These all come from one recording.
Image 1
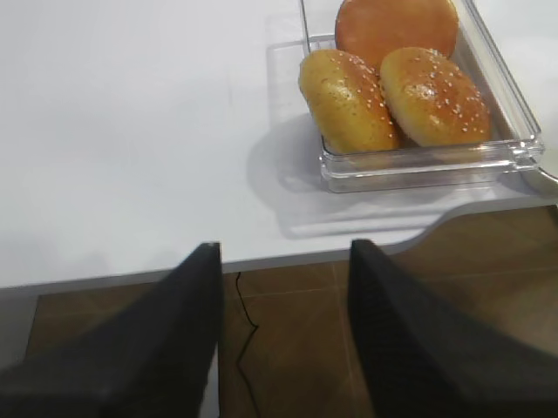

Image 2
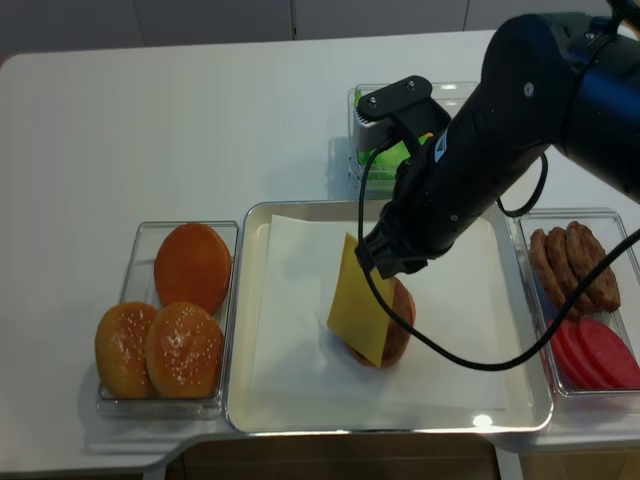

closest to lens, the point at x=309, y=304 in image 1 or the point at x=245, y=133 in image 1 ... the point at x=245, y=133 in image 1
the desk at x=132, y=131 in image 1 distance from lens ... 36 centimetres
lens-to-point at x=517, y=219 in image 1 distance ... 118 centimetres
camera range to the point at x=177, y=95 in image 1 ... 38 centimetres
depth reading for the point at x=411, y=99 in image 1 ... 26 centimetres
